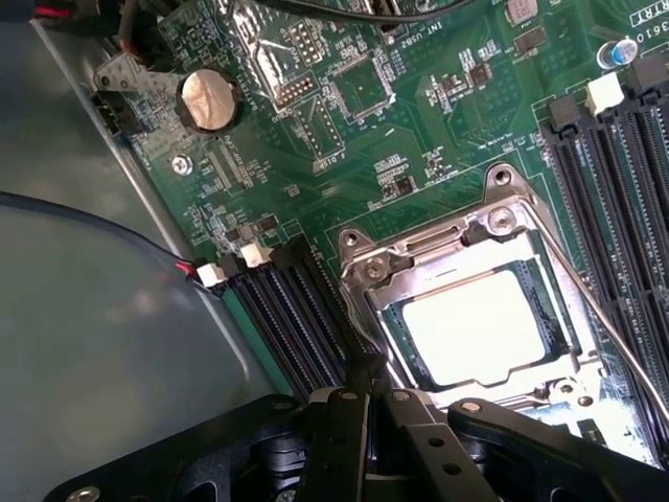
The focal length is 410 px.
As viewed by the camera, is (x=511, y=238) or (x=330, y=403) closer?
(x=330, y=403)

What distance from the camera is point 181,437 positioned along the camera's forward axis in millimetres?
90

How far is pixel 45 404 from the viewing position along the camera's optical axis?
0.10 meters

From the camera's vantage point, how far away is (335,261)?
0.525ft

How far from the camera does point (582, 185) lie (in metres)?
0.13

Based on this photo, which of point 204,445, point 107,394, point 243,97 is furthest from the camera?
point 243,97

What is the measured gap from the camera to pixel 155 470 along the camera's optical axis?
0.08 metres

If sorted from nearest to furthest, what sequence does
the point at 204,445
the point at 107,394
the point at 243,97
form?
the point at 204,445, the point at 107,394, the point at 243,97

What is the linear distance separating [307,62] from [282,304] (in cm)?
9.1

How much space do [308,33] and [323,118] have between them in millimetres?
27

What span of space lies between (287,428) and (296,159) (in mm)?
91

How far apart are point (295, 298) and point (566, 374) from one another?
106 millimetres

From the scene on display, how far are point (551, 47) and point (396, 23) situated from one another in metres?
0.05

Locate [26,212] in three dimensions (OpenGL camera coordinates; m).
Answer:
(-0.087, 0.012, -0.116)

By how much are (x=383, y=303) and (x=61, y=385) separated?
102 millimetres

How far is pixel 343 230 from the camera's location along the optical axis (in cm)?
15.3

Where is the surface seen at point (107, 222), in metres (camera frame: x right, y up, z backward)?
(-0.076, 0.011, -0.137)

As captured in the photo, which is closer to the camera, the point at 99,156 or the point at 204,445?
the point at 204,445

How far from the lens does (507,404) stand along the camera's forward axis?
16.2 cm

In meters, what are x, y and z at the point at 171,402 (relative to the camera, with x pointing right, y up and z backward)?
(-0.055, -0.049, -0.138)

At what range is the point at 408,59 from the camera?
0.13 meters

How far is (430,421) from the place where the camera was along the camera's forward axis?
97mm

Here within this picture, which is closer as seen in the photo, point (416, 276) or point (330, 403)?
point (330, 403)
